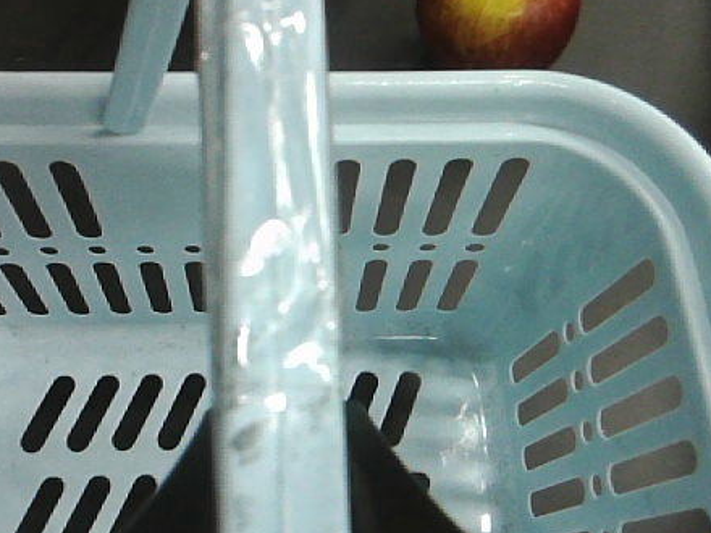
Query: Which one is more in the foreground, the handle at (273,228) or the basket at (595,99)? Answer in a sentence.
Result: In this photo, of the handle at (273,228) and the basket at (595,99), the one closer to the camera is the handle.
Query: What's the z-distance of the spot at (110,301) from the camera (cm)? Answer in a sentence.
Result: As far as I can tell, the spot at (110,301) is 31.3 centimeters from the camera.
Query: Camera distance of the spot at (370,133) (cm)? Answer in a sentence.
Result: The spot at (370,133) is at a depth of 22.5 centimeters.
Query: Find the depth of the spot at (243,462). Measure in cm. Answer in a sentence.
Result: In camera coordinates, the spot at (243,462) has a depth of 8.1 centimeters.
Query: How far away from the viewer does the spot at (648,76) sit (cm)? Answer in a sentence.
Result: The distance between the lens and the spot at (648,76) is 44.8 centimeters.
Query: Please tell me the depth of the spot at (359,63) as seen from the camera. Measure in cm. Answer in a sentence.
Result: In this image, the depth of the spot at (359,63) is roughly 44.0 centimeters.
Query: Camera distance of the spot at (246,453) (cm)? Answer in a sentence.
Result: The camera is separated from the spot at (246,453) by 8.1 centimeters.
